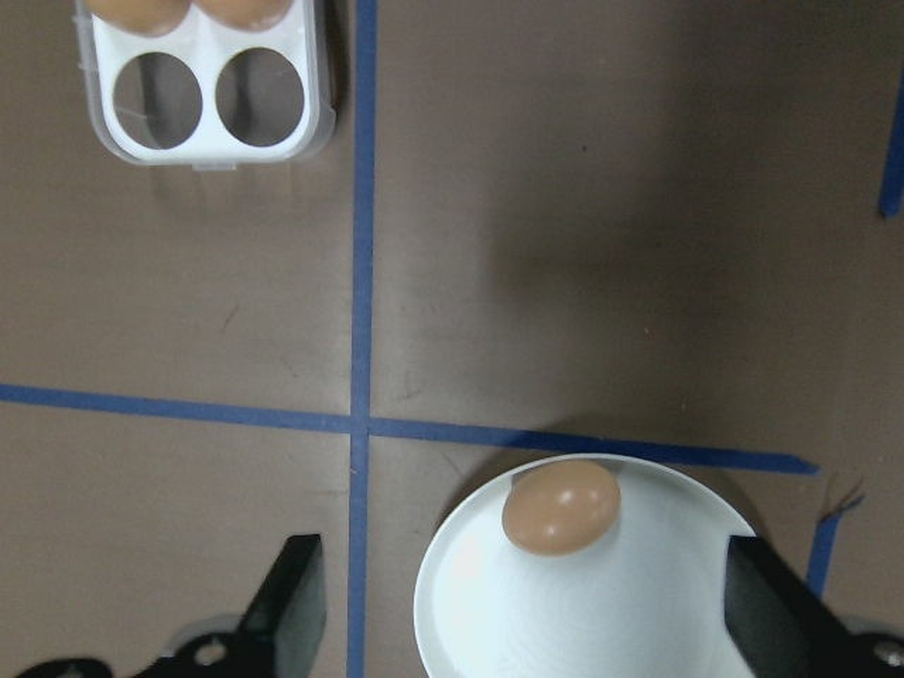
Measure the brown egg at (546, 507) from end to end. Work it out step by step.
Actual span ≈ 5.3 cm
Edges: (504, 507), (619, 507)
Span in pixels = 619 - 504 = 115 px
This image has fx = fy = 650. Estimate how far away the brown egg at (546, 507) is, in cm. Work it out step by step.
Distance from the camera = focal length * actual span / span in pixels = 650 * 5.3 / 115 = 30.0 cm
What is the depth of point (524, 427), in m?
0.328
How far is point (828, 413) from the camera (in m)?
0.310
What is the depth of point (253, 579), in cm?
36.4
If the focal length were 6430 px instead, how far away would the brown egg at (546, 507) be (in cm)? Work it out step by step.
Distance from the camera = focal length * actual span / span in pixels = 6430 * 5.3 / 115 = 296.3 cm
